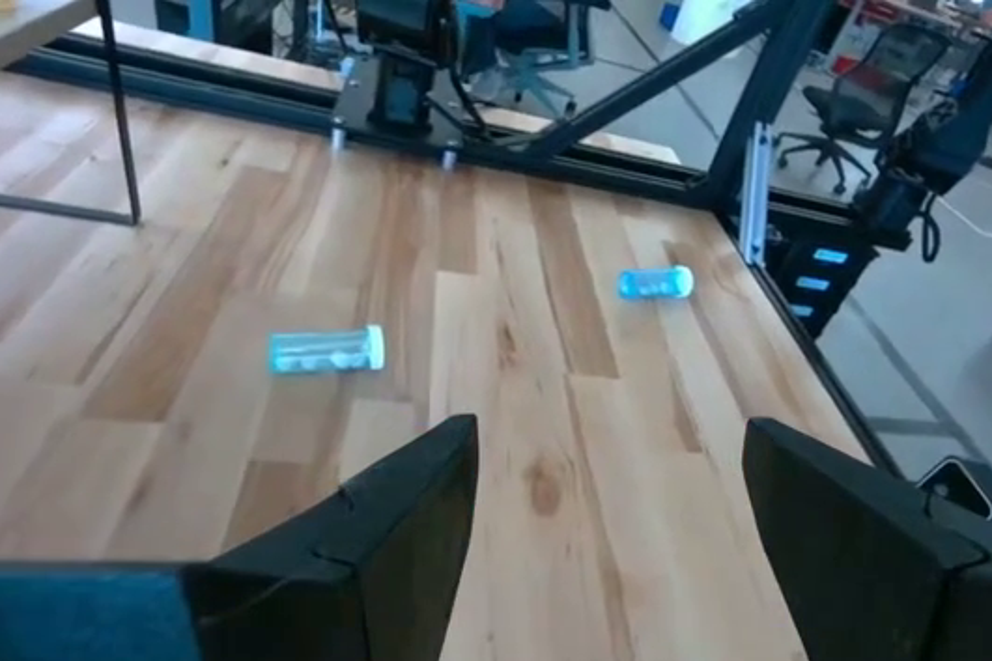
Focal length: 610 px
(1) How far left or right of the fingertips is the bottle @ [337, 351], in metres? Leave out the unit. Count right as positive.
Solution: -0.148
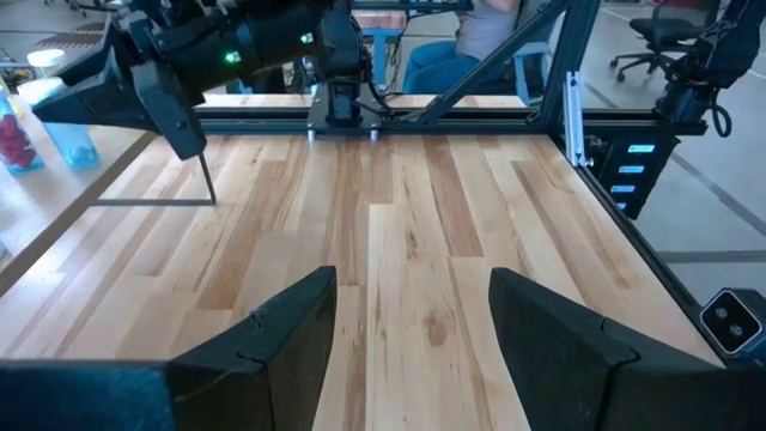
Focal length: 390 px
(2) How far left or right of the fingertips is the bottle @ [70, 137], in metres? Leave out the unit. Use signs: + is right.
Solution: -0.246
